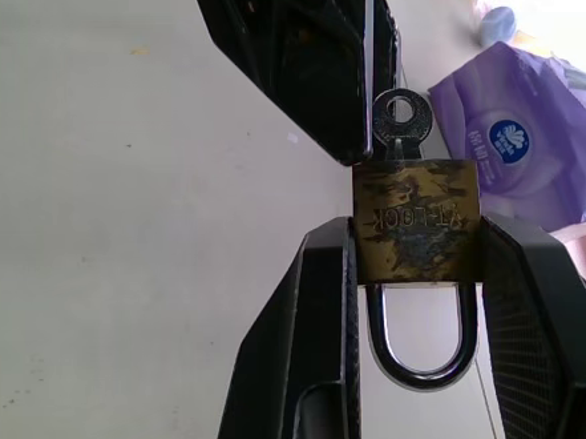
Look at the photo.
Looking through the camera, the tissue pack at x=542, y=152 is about 271 millimetres away.
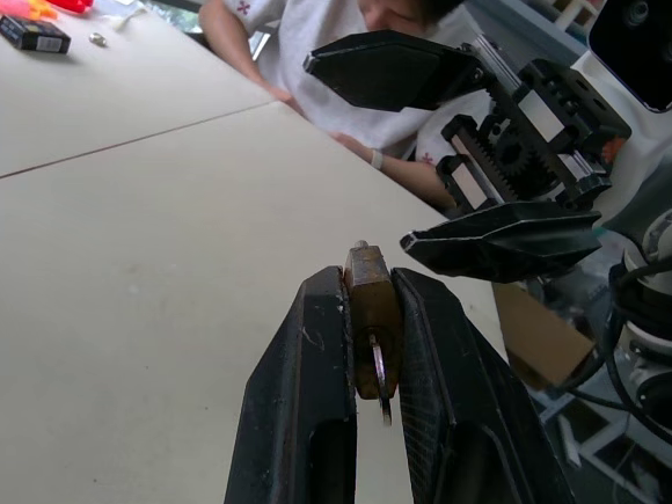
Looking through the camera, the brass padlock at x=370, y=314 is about 86 millimetres away.
